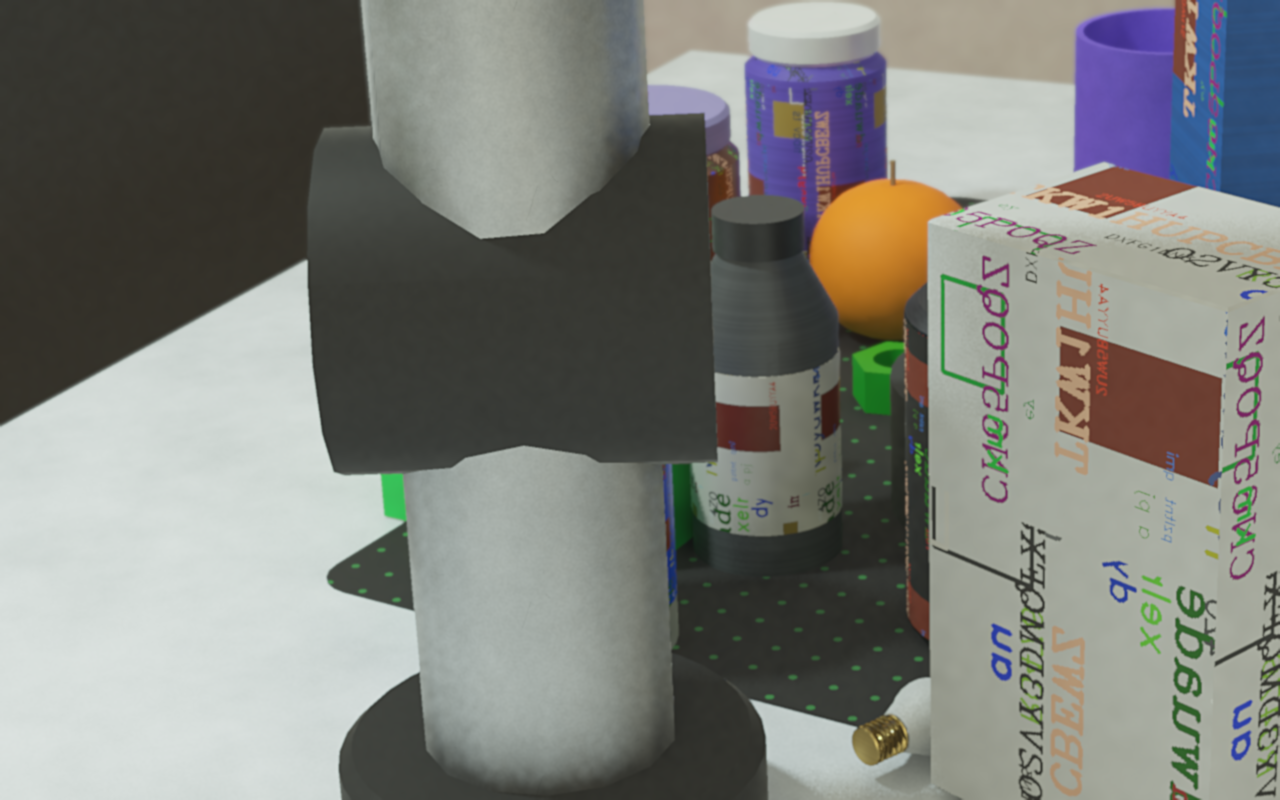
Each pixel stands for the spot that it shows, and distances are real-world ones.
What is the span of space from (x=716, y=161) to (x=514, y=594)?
0.40 m

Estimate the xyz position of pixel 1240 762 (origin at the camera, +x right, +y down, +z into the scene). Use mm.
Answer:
(152, 92, 676)

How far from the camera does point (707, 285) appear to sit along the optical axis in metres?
0.63

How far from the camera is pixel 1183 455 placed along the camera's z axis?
64.6 cm

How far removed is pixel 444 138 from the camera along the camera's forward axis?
63.0 centimetres

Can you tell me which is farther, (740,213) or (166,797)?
(740,213)

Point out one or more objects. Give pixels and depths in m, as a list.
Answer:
- bottle (770, 399): 0.861 m

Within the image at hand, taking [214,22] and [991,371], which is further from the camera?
[214,22]

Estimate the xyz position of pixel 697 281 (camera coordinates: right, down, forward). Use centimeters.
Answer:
(1.4, -2.8, 63.3)

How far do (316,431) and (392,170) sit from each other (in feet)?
1.27

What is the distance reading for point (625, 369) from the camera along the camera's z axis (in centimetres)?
63.8

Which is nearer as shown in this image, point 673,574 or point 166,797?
point 166,797

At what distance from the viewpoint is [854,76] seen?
1.12 meters

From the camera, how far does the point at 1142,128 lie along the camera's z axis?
1.06 meters

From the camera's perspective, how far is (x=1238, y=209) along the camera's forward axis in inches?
27.11

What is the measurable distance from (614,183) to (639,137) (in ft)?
0.05

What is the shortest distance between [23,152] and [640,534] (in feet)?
2.09

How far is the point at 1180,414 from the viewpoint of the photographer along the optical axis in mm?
643
